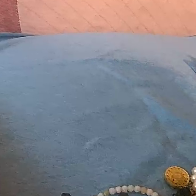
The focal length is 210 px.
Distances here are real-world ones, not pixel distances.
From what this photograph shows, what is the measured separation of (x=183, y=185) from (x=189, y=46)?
16.15 inches

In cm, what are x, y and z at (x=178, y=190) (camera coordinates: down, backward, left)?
(7.4, -15.2, -6.8)

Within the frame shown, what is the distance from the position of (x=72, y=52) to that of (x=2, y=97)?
162mm

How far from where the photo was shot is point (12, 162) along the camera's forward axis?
17.6 cm

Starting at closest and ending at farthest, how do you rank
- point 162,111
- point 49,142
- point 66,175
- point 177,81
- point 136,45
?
point 66,175
point 49,142
point 162,111
point 177,81
point 136,45

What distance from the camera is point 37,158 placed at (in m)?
0.18

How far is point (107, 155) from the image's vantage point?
191 millimetres

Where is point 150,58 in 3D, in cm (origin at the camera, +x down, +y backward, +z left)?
(-7.6, -38.0, -9.6)

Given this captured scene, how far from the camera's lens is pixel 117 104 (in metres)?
0.26

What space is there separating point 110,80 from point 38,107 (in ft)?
0.37

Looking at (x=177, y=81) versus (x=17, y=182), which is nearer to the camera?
(x=17, y=182)

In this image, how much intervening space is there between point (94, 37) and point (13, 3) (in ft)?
0.72

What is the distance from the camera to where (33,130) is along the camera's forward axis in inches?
8.34

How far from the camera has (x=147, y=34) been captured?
51.5cm

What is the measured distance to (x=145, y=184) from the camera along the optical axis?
0.17 m

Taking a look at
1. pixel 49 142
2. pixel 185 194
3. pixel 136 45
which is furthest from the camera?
pixel 136 45

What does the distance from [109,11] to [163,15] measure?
0.514 ft

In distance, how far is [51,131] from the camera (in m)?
0.21

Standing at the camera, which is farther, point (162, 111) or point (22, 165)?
point (162, 111)

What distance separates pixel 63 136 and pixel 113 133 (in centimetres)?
5.2

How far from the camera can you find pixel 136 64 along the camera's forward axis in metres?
0.35

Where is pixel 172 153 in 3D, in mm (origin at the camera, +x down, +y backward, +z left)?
(54, -199, -77)

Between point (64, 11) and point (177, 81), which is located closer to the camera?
point (177, 81)
